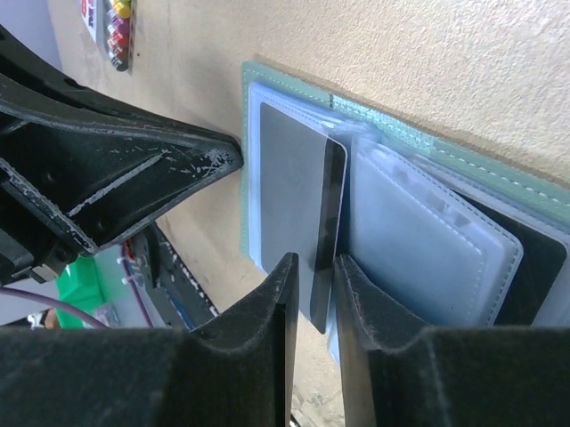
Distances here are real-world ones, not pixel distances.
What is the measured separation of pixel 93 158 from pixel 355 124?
11.9 cm

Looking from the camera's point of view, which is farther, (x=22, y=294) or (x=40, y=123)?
(x=22, y=294)

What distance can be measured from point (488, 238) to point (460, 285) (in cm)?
1.6

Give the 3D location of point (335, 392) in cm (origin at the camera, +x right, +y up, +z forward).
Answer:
(2.6, -9.1, 19.3)

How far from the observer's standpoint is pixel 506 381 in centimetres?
2.9

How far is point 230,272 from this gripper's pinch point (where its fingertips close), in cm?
12.7

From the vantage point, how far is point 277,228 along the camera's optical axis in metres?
0.173

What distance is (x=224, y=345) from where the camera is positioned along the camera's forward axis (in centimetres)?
6.6

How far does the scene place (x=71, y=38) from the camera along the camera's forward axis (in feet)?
1.510

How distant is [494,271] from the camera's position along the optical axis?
0.090m

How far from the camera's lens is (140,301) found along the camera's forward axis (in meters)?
0.516

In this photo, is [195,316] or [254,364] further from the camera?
[195,316]

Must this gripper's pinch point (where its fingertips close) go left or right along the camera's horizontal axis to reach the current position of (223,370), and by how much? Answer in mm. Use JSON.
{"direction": "left", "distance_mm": 20}

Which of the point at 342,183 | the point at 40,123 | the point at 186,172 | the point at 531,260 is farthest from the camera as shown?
the point at 186,172

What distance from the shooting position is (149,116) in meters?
0.186

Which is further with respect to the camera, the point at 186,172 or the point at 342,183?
the point at 186,172

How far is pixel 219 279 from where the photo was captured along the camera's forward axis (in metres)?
0.284

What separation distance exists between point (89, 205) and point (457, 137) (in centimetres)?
16.2

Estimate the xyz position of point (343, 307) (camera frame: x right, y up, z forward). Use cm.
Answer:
(1.8, -2.9, 11.8)

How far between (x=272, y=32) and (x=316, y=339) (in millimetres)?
142

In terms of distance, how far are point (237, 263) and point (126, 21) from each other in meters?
0.186

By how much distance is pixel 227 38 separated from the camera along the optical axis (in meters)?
0.184

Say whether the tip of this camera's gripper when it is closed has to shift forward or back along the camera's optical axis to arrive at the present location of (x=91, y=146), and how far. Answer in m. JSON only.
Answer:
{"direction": "forward", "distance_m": 0.026}

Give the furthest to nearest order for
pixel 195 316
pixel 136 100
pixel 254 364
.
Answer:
pixel 195 316, pixel 136 100, pixel 254 364

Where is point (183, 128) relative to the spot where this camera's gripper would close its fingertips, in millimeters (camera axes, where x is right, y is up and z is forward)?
(-60, 57, 38)

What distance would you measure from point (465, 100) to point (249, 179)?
117 mm

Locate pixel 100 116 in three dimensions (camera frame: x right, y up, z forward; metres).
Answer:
(-0.078, 0.041, 0.171)
